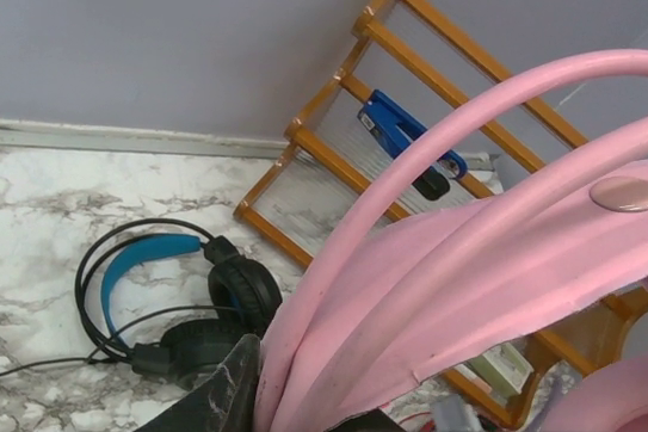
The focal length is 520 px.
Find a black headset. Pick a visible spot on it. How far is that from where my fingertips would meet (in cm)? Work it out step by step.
Where the fingertips would meet: pixel (285, 346), depth ≈ 14.9 cm
Black headset: pixel (195, 345), depth ≈ 52.0 cm
Ahead = object depth - fingertip depth = 52.0 - 14.9 = 37.1 cm
Right of the fingertips ≈ -10.9 cm
Down from the fingertips ≈ 4.7 cm
Total distance = √(ahead² + right² + down²) = √(37.1² + (-10.9)² + 4.7²) = 39.0 cm
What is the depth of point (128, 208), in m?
0.648
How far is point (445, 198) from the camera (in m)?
0.680
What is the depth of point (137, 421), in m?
0.556
